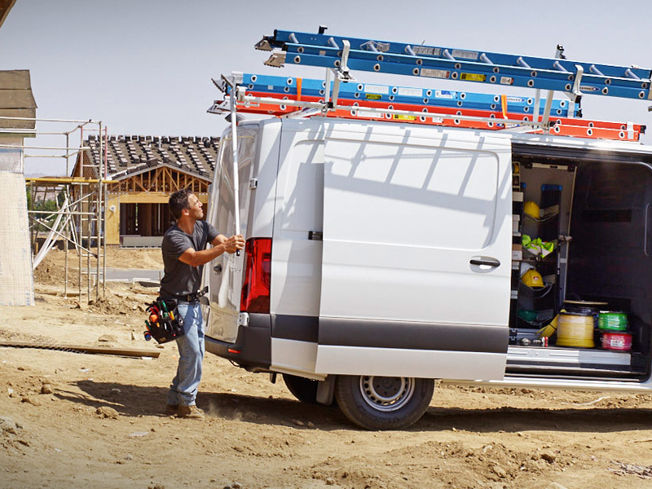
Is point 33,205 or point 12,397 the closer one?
point 12,397

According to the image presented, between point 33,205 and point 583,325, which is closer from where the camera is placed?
point 583,325

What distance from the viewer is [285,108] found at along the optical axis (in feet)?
27.6

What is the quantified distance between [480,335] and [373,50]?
87.9 inches

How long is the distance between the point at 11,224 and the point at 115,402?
13.2m

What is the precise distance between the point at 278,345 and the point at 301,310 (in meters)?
0.30

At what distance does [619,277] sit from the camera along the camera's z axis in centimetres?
886

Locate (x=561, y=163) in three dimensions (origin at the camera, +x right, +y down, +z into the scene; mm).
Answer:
(2090, -724, 8994)

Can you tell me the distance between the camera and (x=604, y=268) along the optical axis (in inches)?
359

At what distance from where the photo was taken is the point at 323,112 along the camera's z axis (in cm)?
758

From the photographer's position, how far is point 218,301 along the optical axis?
805 centimetres

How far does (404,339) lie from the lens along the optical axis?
746 cm

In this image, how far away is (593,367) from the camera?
813 cm

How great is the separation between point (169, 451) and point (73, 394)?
2.23 metres

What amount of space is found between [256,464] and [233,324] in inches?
58.0

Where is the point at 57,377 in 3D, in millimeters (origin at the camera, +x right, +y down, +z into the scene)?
(-2390, 1193, 9468)

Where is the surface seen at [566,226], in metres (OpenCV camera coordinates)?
(2.25, -0.17, 9.46)

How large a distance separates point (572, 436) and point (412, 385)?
1.36 meters

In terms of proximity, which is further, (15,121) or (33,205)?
(33,205)

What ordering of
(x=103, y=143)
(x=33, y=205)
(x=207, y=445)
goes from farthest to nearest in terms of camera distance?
(x=33, y=205) > (x=103, y=143) > (x=207, y=445)

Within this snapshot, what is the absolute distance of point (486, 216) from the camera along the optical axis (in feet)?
25.0

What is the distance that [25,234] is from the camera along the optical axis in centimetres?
2091

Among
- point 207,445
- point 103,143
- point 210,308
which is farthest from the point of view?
point 103,143
